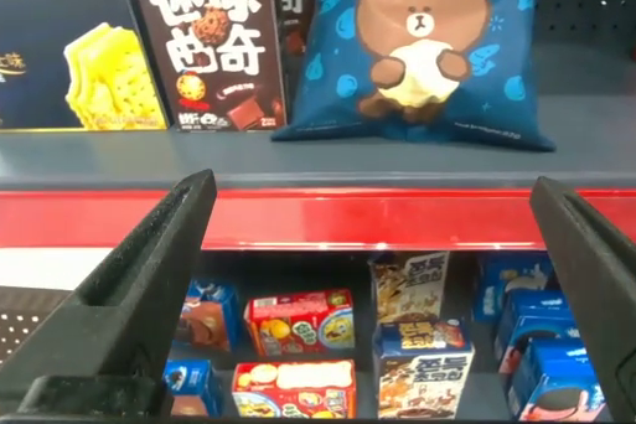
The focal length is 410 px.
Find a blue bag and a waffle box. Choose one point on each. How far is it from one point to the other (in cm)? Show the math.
Blue bag: pixel (417, 67), depth ~ 26.4 cm
Waffle box: pixel (47, 63), depth ~ 31.1 cm
Gap across the image ~ 27.7 cm
Depth gap = 31.1 - 26.4 = 4.7 cm
Distance = sqrt(gap across the image**2 + depth gap**2) = sqrt(27.7**2 + 4.7**2) = 28.1 cm
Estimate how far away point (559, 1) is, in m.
0.47
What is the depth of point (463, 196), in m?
0.27
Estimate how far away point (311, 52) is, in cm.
29.5
